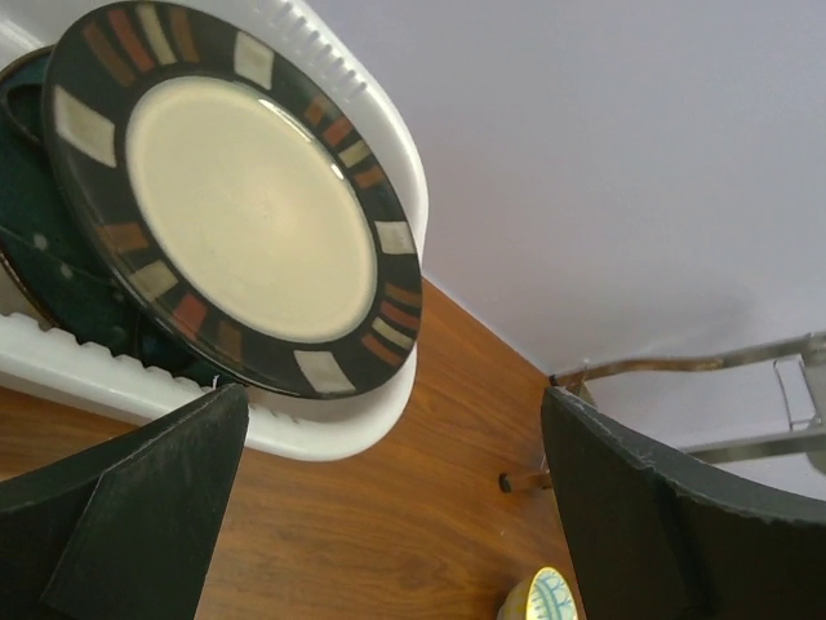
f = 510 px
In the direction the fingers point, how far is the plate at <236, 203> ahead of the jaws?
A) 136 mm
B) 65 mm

A) 136 mm

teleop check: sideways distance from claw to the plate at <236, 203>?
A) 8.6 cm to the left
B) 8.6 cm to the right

A) 8.6 cm to the left

